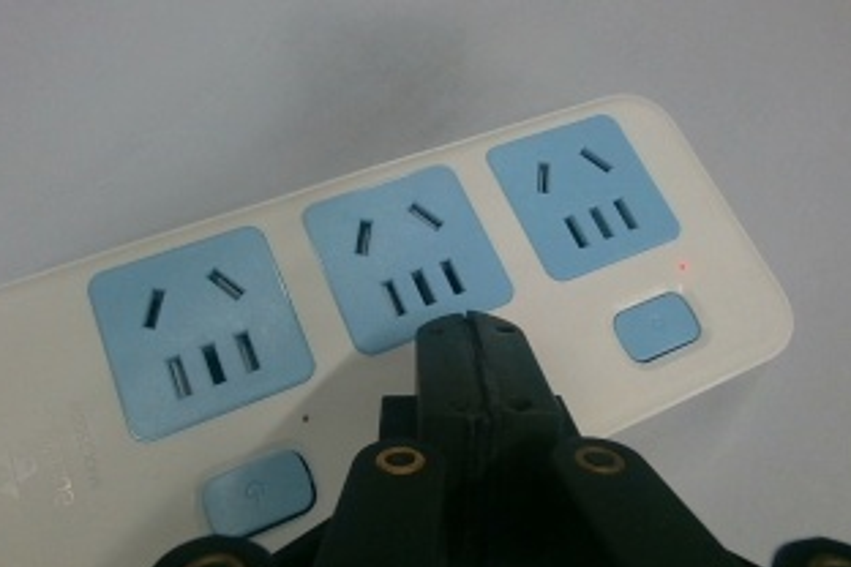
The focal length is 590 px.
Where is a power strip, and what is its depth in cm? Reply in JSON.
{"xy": [145, 391], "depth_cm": 10.5}
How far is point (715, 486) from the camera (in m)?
0.143
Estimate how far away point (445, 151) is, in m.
0.129
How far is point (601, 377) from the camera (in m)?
0.116
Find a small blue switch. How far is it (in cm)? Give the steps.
Pixel: (260, 494)
Opposite edges: (209, 516), (309, 474)
Size in pixels = sqrt((309 - 209)^2 + (516 - 474)^2) = 108 px
Actual size ≈ 1.8 cm
Depth = focal length * actual size / size in pixels = 590 * 1.8 / 108 = 9.8 cm
